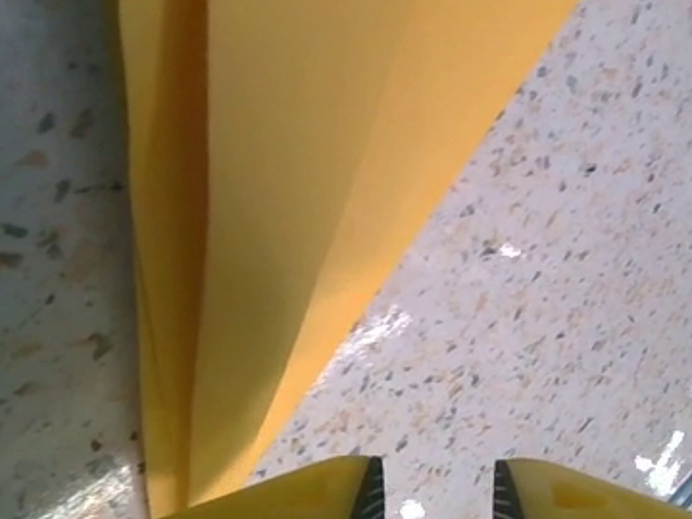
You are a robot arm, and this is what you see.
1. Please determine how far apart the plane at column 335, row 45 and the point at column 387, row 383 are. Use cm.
6.3 cm
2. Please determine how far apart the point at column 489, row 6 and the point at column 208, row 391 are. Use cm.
6.5 cm
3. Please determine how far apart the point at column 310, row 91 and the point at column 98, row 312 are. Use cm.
3.5 cm
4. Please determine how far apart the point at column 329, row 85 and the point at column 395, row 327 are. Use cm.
4.7 cm
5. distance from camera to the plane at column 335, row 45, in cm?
8.9 cm
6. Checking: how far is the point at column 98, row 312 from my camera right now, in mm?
87 mm
